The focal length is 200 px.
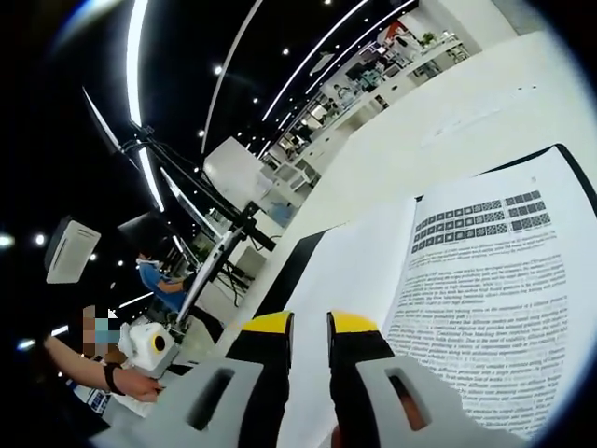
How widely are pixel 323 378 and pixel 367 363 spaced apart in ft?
0.35

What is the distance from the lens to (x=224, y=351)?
34.5cm

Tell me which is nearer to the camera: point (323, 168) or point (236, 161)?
point (323, 168)

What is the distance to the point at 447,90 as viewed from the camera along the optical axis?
334 mm

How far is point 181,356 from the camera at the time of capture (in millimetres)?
209

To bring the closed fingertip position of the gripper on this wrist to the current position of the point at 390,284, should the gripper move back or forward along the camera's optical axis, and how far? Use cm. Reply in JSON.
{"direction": "forward", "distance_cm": 3.3}

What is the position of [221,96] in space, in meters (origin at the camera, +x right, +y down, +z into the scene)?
(-1.676, -2.611, 2.996)

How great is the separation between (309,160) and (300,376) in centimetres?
283.3

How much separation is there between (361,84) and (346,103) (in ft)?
2.64

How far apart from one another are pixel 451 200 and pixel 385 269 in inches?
3.77

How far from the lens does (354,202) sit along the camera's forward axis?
1.171 feet

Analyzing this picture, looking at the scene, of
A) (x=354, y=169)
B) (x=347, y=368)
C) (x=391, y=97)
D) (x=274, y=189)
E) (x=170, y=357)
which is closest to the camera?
(x=347, y=368)

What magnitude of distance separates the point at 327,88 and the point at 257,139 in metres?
2.49

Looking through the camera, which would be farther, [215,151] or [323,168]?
[215,151]

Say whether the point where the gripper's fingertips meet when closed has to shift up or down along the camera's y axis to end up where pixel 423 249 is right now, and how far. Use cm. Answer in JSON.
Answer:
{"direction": "up", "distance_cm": 4.3}

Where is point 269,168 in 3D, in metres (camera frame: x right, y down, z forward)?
(-0.735, -1.191, 3.732)

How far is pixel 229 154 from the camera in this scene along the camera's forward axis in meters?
4.25

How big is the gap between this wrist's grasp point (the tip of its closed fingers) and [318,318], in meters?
0.09

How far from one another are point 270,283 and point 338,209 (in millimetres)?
212

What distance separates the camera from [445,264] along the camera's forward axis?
121 millimetres

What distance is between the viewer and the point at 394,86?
151.3 centimetres

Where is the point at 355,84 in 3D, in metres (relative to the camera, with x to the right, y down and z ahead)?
(1.323, -3.854, 4.125)

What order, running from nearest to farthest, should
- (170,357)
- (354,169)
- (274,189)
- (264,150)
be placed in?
(170,357) < (354,169) < (274,189) < (264,150)

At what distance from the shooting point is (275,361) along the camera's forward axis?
0.06 metres

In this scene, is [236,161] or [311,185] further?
[236,161]

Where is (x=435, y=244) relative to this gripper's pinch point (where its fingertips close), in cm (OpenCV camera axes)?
(10.6, -4.9, 1.7)

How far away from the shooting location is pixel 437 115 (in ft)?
0.99
